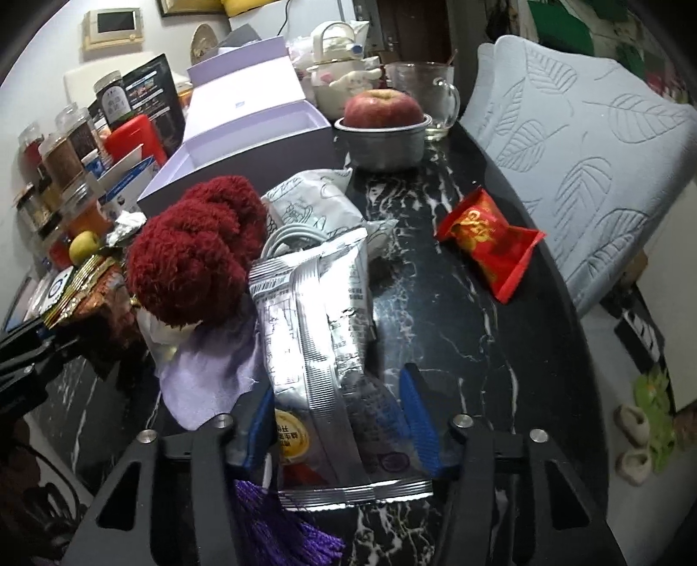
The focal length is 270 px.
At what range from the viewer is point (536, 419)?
0.10 m

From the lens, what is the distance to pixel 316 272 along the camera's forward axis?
11.9 centimetres

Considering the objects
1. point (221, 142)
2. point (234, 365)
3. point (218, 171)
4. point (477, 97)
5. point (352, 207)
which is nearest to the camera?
point (234, 365)

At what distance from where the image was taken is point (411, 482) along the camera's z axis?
8.9 cm

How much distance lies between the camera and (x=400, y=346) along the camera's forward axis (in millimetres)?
139

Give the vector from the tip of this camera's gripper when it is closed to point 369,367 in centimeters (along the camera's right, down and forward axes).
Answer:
(1.3, 0.0, 0.5)

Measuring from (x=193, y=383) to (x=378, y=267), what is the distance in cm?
13.0

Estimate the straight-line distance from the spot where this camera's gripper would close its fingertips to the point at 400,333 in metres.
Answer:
0.04

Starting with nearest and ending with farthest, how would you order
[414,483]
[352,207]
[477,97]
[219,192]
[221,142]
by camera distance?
[414,483], [219,192], [352,207], [221,142], [477,97]

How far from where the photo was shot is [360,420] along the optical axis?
0.09m

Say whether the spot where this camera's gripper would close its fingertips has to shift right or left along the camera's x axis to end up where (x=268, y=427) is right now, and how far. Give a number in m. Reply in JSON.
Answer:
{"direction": "left", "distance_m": 0.027}

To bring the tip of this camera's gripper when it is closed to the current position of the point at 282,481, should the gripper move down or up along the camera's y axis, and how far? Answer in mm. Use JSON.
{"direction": "down", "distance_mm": 45}

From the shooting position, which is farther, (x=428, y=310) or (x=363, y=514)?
(x=428, y=310)

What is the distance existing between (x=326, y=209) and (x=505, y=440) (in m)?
0.15

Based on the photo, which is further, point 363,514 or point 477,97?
point 477,97

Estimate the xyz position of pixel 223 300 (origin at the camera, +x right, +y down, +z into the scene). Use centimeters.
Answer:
(-5.2, 0.1, 11.0)

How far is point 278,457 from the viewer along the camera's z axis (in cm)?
9.4

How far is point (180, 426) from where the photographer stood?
0.12m

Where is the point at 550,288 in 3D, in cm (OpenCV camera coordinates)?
(14.3, -0.6, 14.4)

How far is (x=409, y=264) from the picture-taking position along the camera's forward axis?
0.17 meters

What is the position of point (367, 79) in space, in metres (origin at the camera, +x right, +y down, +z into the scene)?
(0.041, -0.358, 0.331)

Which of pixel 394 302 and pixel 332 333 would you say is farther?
pixel 394 302

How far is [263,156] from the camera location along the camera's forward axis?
0.738 ft

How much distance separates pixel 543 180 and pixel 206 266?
1.332 ft

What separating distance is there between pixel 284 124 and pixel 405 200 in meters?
0.30

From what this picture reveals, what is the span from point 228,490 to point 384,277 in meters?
0.15

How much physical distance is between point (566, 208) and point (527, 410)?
283 mm
